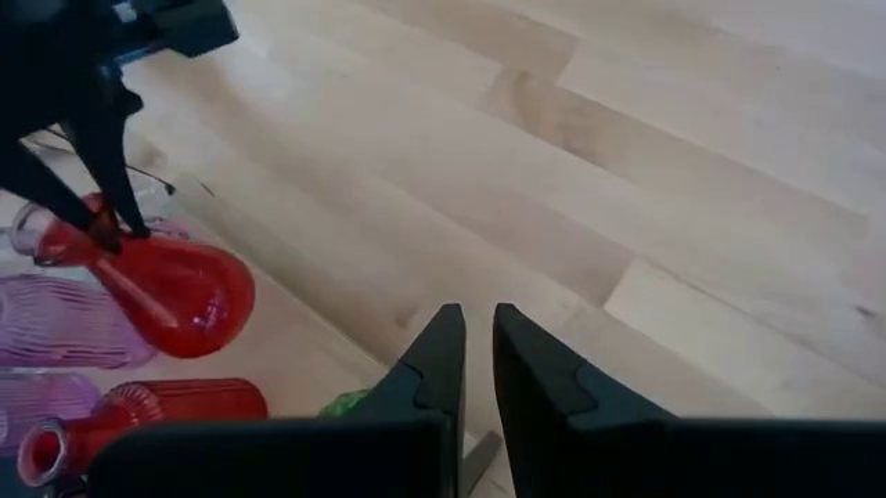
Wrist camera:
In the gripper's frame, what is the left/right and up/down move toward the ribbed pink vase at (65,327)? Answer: Left by 26.7 centimeters, down by 10.2 centimeters.
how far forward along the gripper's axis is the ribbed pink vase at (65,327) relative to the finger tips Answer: 16.9 centimeters.
